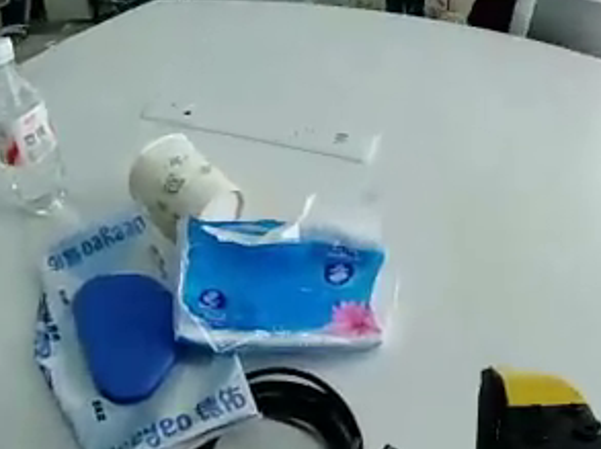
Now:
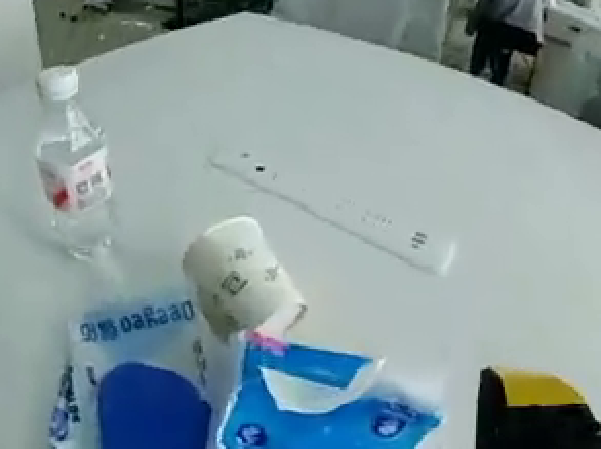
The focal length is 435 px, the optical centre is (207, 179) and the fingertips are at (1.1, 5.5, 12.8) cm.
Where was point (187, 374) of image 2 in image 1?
[149, 272]
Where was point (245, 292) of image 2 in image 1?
[184, 190]
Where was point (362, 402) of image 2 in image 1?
[304, 246]
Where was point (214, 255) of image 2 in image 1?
[152, 168]
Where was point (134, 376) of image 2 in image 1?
[102, 287]
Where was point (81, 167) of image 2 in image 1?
[26, 120]
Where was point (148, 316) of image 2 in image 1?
[106, 236]
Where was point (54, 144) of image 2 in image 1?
[1, 109]
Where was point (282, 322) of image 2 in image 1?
[224, 214]
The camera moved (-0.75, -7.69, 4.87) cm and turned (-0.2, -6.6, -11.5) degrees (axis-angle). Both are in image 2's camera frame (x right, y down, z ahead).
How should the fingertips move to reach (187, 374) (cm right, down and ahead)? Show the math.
Same point in image 1: (149, 272)
Lens distortion: too large to triangulate
Depth ≈ 29.9 cm
Right of the camera ≈ -1.5 cm
Down from the camera ≈ 14.5 cm
Offset = (right, down, depth) − fingertips = (-1.5, 14.5, 29.9) − (1.1, 5.5, 12.8) = (-2.6, 9.0, 17.1) cm
Between the fingers? no
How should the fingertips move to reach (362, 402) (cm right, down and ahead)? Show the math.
Same point in image 1: (304, 246)
Lens distortion: too large to triangulate
Depth ≈ 23.1 cm
Right of the camera ≈ 9.6 cm
Down from the camera ≈ 13.9 cm
Offset = (right, down, depth) − fingertips = (9.6, 13.9, 23.1) − (1.1, 5.5, 12.8) = (8.5, 8.4, 10.3) cm
Between the fingers? no
